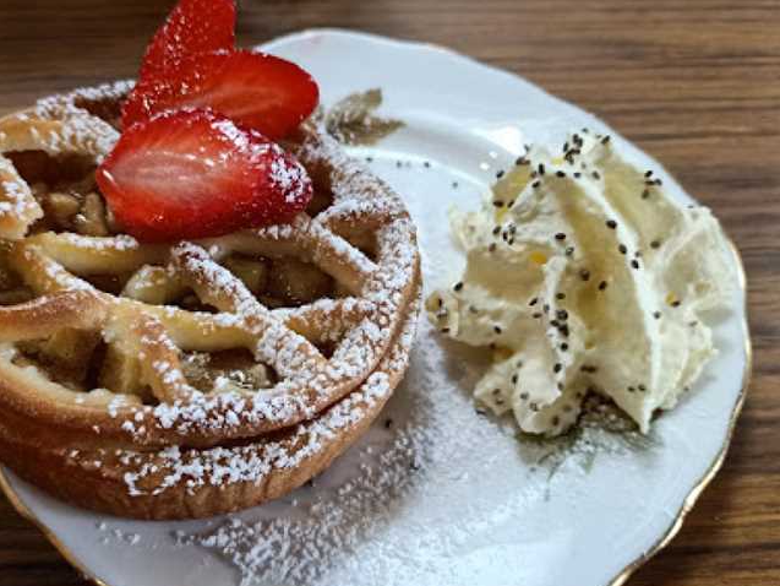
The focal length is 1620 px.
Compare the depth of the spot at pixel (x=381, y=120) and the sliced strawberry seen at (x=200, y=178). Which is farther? the spot at pixel (x=381, y=120)
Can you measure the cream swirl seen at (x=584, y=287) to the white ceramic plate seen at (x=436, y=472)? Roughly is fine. 0.06 meters
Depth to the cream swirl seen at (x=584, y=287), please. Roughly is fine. 0.37 meters
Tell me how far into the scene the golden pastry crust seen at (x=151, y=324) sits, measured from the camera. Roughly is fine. 0.33 meters
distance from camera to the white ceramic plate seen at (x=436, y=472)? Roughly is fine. 0.36 meters
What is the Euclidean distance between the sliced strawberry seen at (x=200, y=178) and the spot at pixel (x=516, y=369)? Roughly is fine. 0.09 meters
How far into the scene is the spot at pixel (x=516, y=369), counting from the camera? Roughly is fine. 0.37 meters
